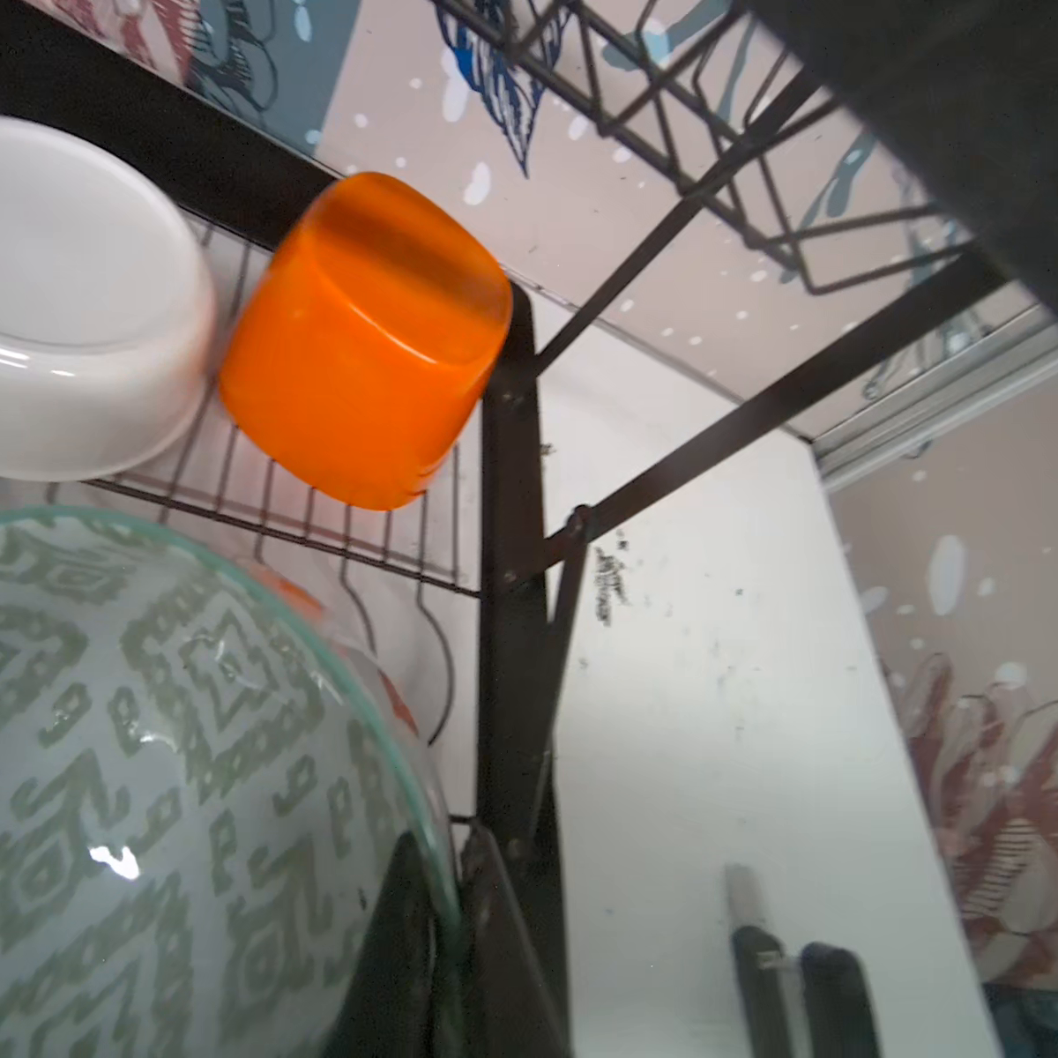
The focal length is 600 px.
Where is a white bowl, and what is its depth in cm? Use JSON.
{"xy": [16, 262], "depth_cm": 17.6}
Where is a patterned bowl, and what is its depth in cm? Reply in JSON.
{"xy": [115, 787], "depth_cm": 13.1}
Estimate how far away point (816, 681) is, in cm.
42.5
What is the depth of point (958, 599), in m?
0.503
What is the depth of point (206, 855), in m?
0.131
